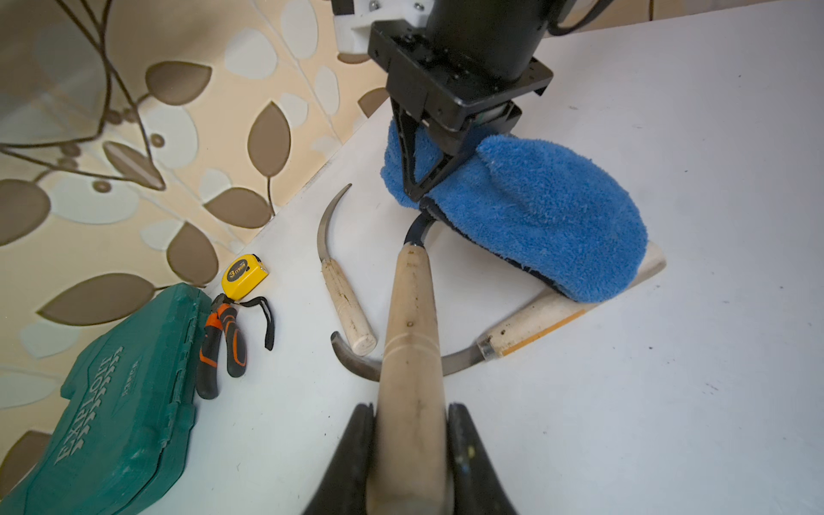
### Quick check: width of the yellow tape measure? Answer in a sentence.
The breadth of the yellow tape measure is about 6.1 cm.

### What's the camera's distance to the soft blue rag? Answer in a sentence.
Judging by eye, the soft blue rag is 17.3 cm from the camera.

